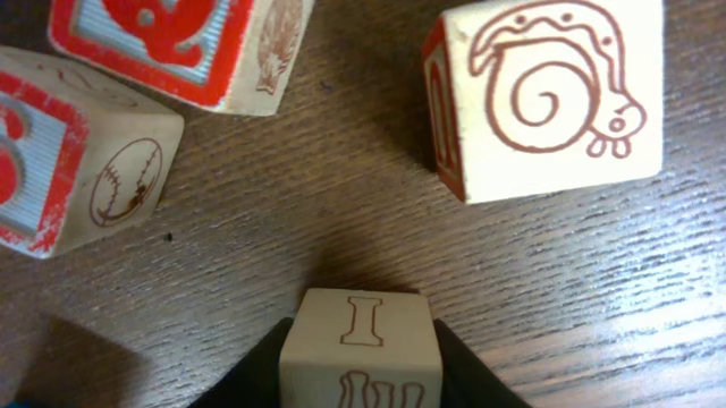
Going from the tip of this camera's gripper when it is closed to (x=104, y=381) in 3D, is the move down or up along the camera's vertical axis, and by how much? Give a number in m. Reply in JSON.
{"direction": "down", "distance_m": 0.018}

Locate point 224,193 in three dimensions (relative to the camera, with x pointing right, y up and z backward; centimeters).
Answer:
(-3.5, 0.2, -9.4)

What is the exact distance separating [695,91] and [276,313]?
0.378 feet

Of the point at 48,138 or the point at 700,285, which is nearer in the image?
the point at 48,138

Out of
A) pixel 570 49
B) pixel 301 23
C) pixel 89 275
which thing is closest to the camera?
pixel 570 49

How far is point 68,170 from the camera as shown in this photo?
0.207 ft

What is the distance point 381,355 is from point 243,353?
0.051 meters

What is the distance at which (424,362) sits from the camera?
0.070m

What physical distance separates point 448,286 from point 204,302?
0.066 meters

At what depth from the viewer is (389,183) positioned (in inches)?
3.58

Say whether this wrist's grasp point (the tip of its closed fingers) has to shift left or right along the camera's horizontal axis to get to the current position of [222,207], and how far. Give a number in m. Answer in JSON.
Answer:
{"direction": "left", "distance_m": 0.035}

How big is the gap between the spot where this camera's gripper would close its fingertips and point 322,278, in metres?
0.018

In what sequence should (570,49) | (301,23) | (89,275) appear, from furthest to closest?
(89,275)
(301,23)
(570,49)

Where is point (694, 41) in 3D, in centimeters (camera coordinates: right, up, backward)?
(7.4, 3.6, -8.1)

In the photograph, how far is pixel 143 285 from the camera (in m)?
0.101

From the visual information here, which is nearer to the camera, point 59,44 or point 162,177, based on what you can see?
point 59,44

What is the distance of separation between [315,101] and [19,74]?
54 millimetres

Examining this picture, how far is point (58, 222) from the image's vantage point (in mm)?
65

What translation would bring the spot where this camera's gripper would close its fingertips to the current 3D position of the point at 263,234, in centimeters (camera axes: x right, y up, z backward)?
(-2.5, 2.7, -0.1)

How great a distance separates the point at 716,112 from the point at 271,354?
0.112 meters

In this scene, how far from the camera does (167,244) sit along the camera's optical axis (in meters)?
0.098

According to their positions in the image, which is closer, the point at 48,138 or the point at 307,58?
the point at 48,138

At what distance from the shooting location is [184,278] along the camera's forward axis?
3.93 inches

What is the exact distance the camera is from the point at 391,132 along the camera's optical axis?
0.088 metres

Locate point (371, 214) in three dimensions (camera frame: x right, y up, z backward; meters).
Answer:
(0.003, -0.003, -0.093)

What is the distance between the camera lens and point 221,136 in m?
0.091
